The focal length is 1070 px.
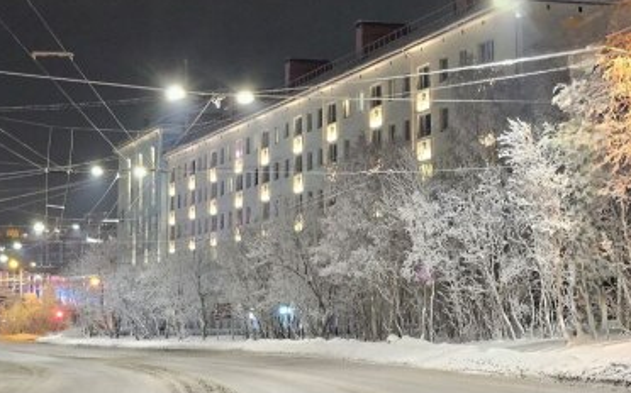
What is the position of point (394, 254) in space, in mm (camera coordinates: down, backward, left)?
(2906, -53128, -3929)

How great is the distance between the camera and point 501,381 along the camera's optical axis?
2622 cm

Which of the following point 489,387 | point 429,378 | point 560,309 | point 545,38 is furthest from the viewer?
point 545,38

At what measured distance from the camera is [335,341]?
55332mm

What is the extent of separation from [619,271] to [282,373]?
13.7 meters

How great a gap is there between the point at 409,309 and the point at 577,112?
952 inches

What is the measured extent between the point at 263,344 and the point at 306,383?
3608 cm

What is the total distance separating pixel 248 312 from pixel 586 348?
47.4 metres

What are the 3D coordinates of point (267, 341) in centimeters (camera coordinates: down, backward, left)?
(866, -6421, 288)

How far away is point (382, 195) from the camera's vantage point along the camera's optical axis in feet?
175

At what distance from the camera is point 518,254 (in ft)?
140

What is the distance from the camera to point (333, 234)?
56210 millimetres

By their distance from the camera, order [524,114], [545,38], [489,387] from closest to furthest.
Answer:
[489,387] → [524,114] → [545,38]

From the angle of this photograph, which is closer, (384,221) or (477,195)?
(477,195)

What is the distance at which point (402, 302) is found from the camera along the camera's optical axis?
58.0m

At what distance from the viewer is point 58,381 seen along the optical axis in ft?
99.3

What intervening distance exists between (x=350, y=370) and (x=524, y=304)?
14.7m

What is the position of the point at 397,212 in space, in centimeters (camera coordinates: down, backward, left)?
(74, -4917, -380)

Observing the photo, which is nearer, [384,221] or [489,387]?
[489,387]

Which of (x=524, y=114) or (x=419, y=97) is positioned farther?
(x=419, y=97)

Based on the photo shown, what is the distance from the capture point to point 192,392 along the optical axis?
2395cm

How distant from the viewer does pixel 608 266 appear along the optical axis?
39.4 metres

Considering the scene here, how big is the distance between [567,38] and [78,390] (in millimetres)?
39590
